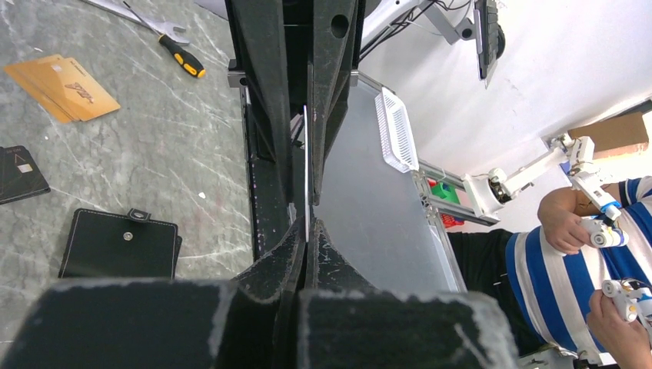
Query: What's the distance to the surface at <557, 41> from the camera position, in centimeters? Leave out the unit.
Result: 133.2
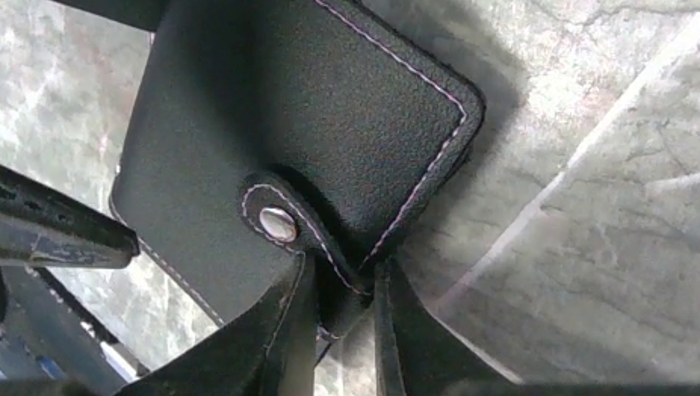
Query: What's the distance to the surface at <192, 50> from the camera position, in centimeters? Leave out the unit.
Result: 14.6
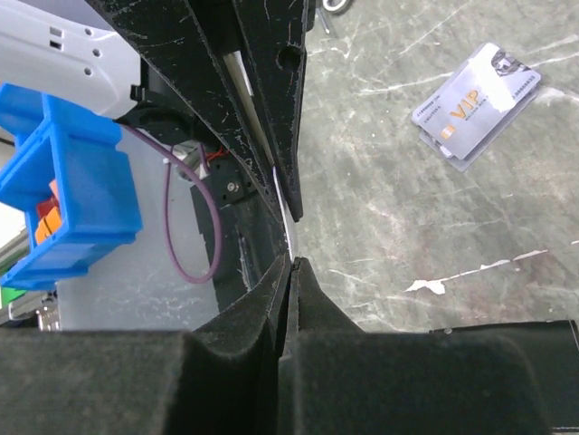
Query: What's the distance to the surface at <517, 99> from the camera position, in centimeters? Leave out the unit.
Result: 30.0
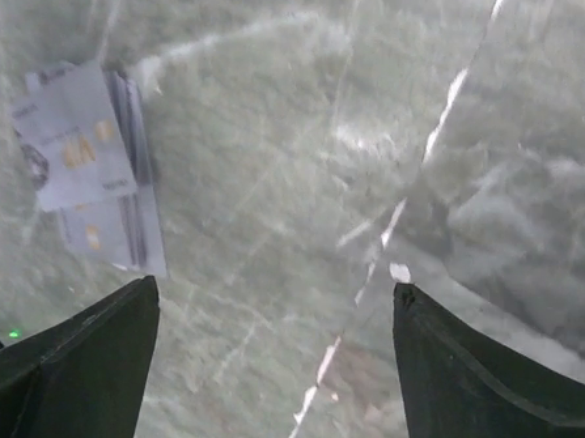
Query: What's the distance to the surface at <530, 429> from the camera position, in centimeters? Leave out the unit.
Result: 6.1
